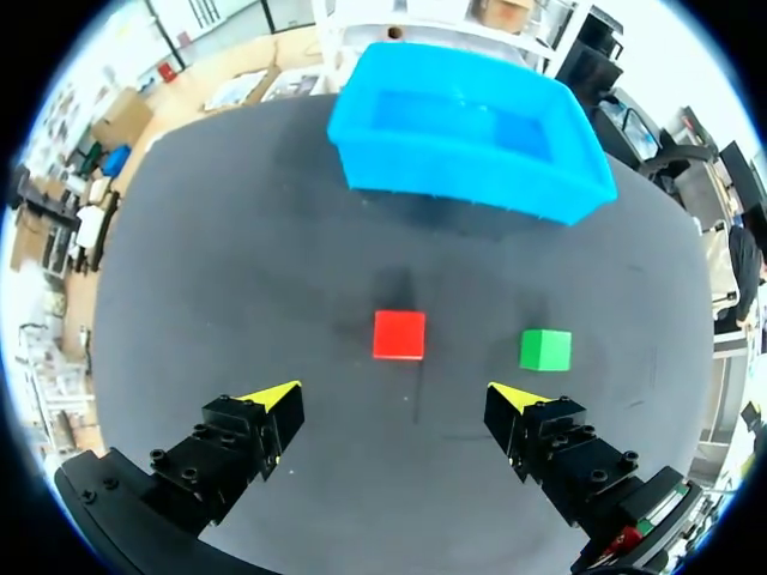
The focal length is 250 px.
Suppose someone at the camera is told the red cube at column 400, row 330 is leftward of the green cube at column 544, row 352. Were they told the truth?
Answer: yes
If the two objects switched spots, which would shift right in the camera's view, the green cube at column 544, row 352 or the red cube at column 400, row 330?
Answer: the red cube
